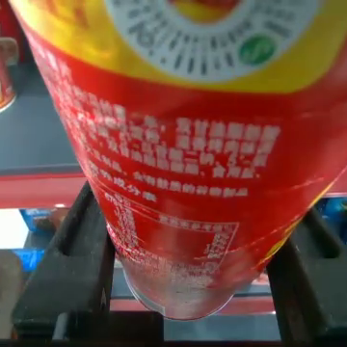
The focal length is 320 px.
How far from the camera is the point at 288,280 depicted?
0.262ft

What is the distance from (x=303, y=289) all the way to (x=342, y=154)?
38 mm

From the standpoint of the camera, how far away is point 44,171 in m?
0.32

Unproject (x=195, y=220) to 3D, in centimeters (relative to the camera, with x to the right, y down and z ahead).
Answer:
(0.4, 0.8, 5.6)

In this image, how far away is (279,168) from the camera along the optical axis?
0.05 meters

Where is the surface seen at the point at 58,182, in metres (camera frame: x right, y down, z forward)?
(-0.116, 0.009, 0.316)

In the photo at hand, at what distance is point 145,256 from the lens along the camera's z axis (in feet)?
0.25

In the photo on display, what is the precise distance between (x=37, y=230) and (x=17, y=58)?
378 mm

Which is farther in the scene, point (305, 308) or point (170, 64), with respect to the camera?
point (305, 308)

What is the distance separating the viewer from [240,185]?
4.8 centimetres

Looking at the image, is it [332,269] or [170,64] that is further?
[332,269]

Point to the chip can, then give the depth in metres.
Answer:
(188,125), 0.040 metres

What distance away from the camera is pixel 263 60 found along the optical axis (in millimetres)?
34

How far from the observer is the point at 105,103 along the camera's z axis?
1.63 inches

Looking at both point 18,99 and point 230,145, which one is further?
point 18,99

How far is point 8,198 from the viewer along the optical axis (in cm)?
32.2

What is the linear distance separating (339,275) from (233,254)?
0.03 m
